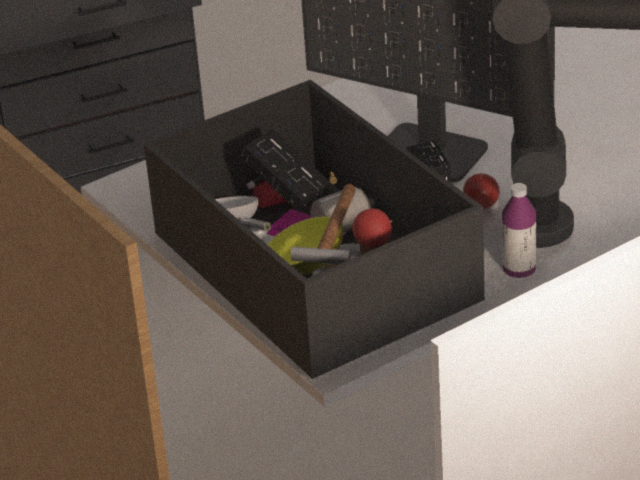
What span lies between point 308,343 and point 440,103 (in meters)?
0.794

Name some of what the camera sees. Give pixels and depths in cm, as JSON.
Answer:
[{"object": "bottle", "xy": [519, 234], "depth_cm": 393.4}, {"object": "hammer", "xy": [329, 235], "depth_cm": 386.7}]

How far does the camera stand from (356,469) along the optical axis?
487.2 centimetres

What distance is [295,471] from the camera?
488.0 centimetres

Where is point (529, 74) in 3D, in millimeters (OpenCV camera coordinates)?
(400, -316, 3873)

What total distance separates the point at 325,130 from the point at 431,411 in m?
1.061

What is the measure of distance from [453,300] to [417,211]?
22.4 centimetres

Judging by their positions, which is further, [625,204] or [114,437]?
[625,204]

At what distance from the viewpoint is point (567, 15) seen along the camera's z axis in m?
3.795

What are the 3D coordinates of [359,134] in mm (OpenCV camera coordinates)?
(80, -214, 4113)

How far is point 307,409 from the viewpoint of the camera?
506.6 cm

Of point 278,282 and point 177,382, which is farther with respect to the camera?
point 177,382

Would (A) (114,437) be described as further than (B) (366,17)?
No

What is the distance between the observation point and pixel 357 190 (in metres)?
4.116

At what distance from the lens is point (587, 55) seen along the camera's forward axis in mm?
4680

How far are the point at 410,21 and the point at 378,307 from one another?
720mm

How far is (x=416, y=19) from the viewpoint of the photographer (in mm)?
4195

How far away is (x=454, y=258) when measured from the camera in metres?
3.839
